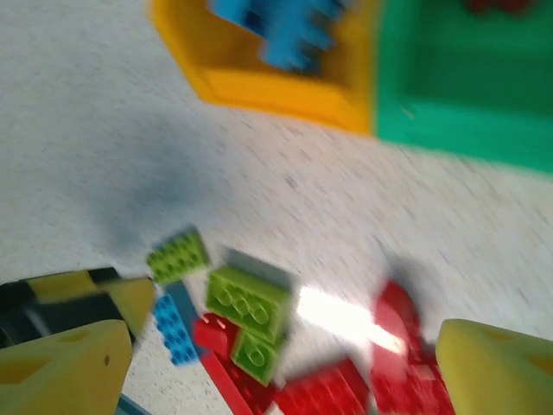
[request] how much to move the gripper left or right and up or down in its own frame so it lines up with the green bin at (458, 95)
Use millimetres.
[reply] Move 94 mm to the right and 48 mm up.
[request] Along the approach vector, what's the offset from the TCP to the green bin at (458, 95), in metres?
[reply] 0.119 m.
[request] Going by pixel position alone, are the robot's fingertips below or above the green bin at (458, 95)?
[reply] The robot's fingertips appear below the green bin at (458, 95) in the camera image.
